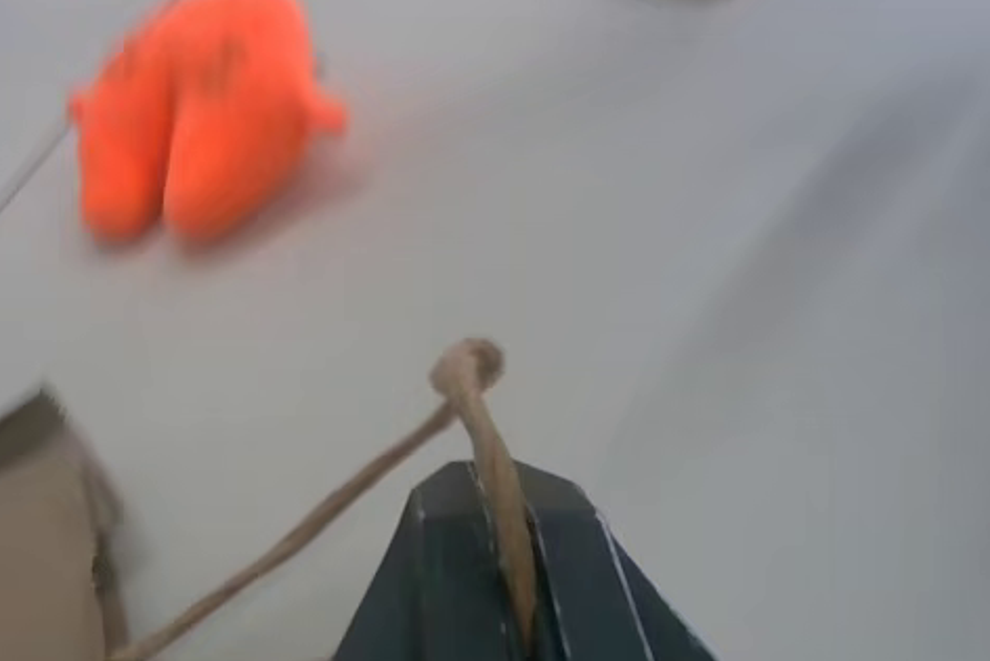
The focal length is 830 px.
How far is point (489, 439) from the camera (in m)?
0.079
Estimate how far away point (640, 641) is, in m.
0.063
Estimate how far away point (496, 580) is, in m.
0.068
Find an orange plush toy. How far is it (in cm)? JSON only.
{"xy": [198, 122], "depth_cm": 25.1}
